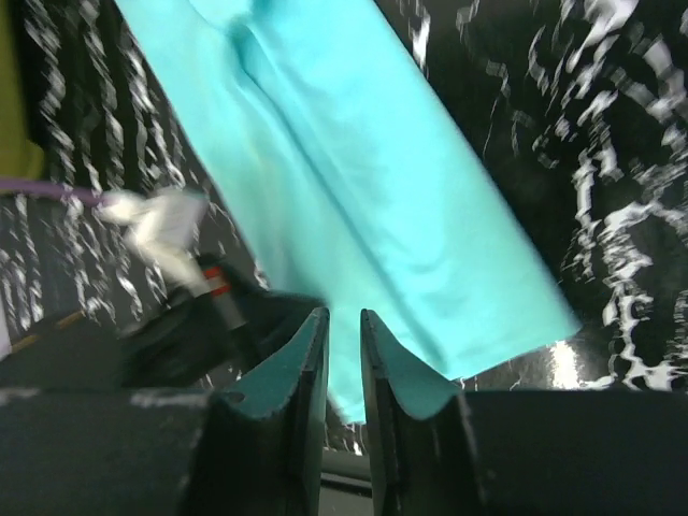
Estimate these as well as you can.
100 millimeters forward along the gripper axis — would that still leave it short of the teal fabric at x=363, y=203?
Yes.
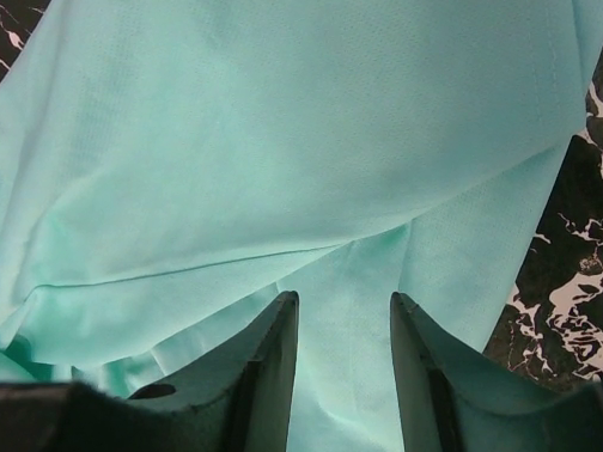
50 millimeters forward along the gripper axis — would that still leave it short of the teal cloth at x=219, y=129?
Yes.
